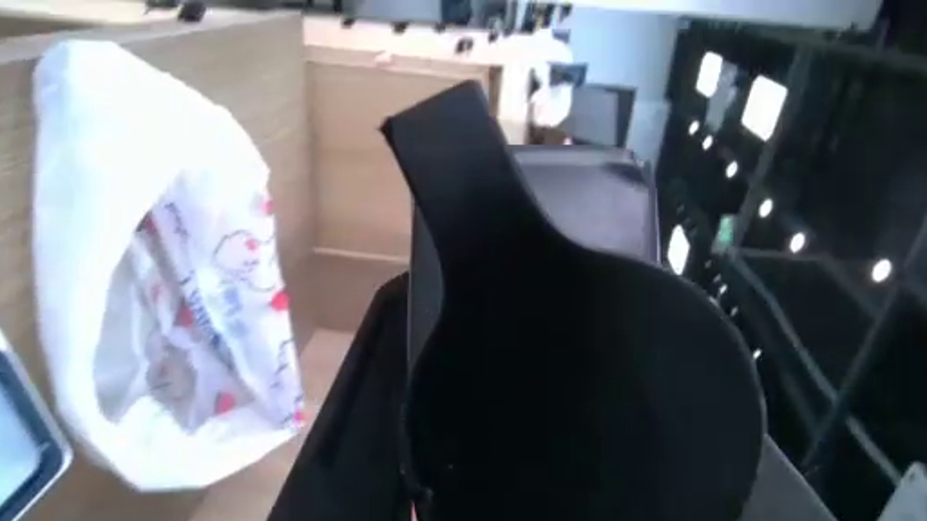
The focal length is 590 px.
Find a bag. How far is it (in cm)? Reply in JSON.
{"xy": [163, 317], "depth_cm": 53.2}
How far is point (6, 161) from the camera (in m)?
0.357
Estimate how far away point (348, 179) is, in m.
0.871
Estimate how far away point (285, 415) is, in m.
0.563
